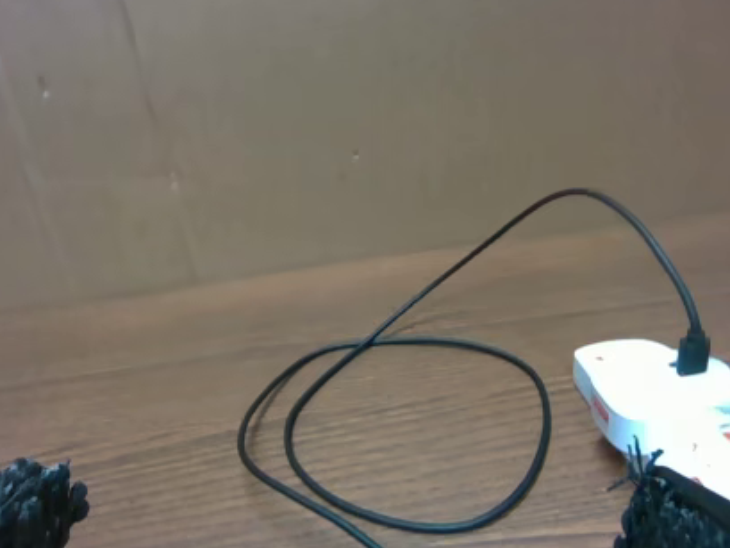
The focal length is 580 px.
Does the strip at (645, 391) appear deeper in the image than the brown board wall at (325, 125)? no
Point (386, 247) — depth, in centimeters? 64.0 cm or so.
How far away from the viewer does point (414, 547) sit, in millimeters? The camera is 303 mm from point (414, 547).
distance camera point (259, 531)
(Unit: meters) About 0.328 m.
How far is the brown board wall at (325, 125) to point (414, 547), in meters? About 0.410 m.
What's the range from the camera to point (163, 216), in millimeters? The depth is 620 mm.
